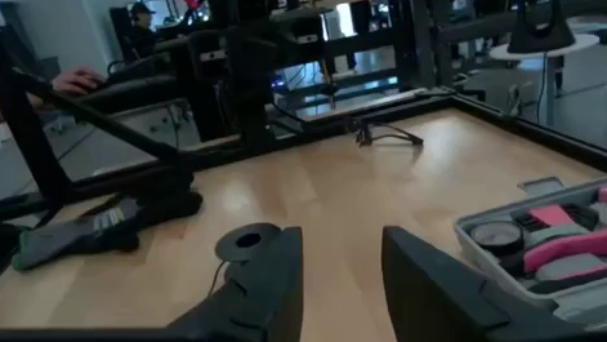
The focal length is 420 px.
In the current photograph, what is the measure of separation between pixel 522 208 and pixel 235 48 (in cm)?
37.7

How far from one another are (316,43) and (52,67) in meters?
4.440

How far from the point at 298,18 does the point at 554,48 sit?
148.3 cm

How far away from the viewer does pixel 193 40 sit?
0.527m

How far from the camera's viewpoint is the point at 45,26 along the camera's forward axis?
4114mm

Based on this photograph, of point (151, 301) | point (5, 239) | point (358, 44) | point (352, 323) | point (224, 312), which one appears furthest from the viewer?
point (358, 44)

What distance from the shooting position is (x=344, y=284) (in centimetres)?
37.3

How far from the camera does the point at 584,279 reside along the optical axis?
0.944 feet

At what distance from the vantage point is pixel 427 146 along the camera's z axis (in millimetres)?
621

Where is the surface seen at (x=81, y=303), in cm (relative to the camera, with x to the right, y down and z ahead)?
(-22.7, 13.6, 42.8)

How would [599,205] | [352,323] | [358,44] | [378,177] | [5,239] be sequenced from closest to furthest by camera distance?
[352,323] → [599,205] → [378,177] → [5,239] → [358,44]

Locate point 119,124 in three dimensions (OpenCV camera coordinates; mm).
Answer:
(-307, -77, 701)

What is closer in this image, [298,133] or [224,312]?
[224,312]

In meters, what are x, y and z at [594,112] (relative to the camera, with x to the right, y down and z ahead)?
(1.907, -0.380, 2.712)

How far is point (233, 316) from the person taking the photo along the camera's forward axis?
0.202 feet

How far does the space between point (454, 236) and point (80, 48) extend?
4.687 metres

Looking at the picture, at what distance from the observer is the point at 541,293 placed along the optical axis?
0.939ft

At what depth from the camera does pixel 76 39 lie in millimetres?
4195

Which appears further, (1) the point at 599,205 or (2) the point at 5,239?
(2) the point at 5,239

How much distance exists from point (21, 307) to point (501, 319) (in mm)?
519

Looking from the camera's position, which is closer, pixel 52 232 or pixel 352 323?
pixel 352 323

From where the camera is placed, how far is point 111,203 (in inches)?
24.02

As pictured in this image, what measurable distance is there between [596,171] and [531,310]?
1.603ft
